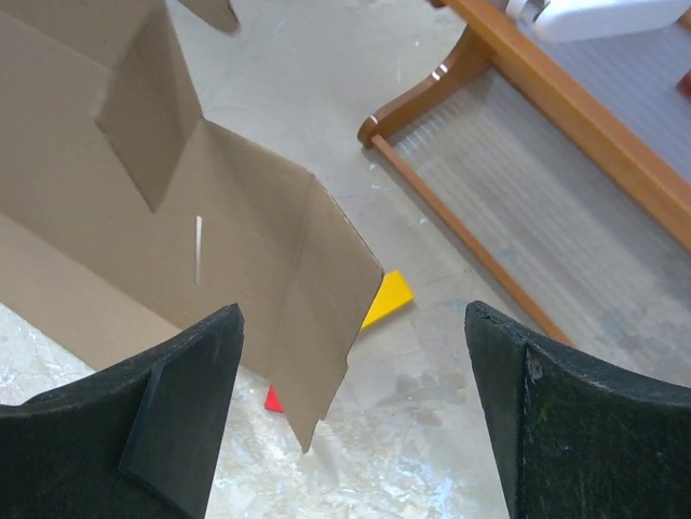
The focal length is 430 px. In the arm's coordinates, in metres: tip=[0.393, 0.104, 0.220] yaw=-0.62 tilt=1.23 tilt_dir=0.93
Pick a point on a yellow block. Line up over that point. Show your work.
Yellow block: pixel (394, 294)
Going straight down, the gripper lands at: (344, 329)
Gap right in the image: about 0.049 m
Gap up in the image: about 0.060 m
Image right, in the arm's axes = (cos(yaw), sin(yaw)) = (cos(-0.62), sin(-0.62)) = (0.814, -0.581)
Image up, in the arm's axes = (-sin(yaw), cos(yaw)) = (0.581, 0.814)
Move = gap right * image right + gap up * image up = 0.049 * (0.814, -0.581) + 0.060 * (0.581, 0.814) = (0.075, 0.020) m
New position = tip + move = (0.393, 0.104) + (0.075, 0.020) = (0.468, 0.124) m
Distance to move = sqrt(0.075^2 + 0.020^2) = 0.078 m
Lined up to begin with (within 0.02 m)? 0.078 >= 0.02, so no
